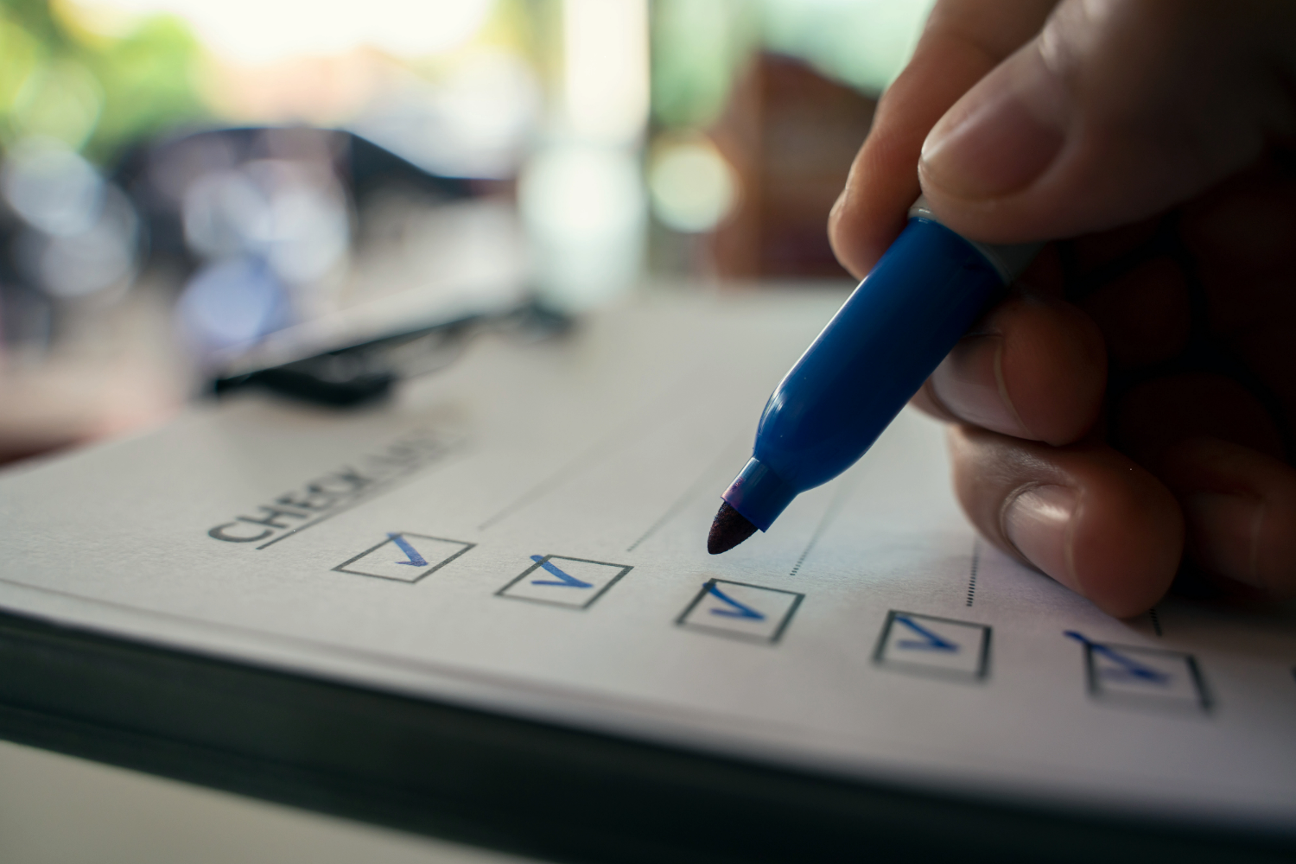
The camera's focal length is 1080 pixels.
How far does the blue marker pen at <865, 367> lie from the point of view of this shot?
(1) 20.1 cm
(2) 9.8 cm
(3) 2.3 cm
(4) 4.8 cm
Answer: 2
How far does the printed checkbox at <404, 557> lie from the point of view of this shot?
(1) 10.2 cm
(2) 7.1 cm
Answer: 1
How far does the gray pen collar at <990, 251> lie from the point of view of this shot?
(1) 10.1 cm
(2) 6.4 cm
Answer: 1
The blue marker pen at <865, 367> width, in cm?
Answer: 1.0 cm
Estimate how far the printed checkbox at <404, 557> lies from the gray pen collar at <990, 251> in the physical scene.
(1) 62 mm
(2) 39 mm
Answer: 1
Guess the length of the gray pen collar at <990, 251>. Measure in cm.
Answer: 1.2 cm
